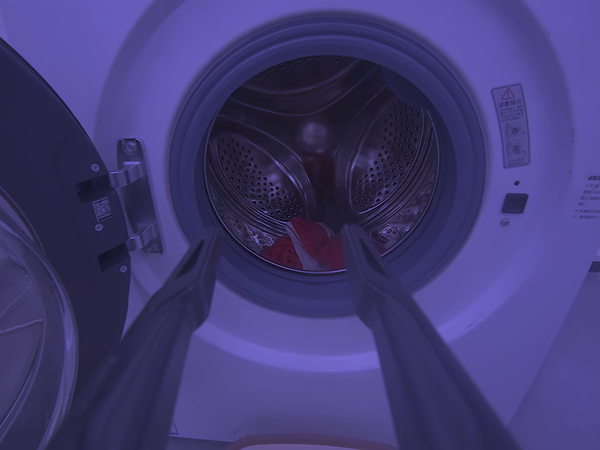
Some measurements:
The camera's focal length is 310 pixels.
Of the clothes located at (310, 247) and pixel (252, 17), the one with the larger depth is the clothes located at (310, 247).
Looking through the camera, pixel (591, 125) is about 10.9 inches away.
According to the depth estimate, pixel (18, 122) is 8.3 inches from the camera.
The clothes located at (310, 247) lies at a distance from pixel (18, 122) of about 19.3 inches.
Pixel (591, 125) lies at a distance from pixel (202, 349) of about 19.9 inches.
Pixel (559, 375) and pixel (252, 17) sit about 36.0 inches from each other.
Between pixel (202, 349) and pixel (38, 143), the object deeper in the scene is pixel (202, 349).
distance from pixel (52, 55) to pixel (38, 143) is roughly 4.3 inches
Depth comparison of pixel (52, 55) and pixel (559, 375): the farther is pixel (559, 375).
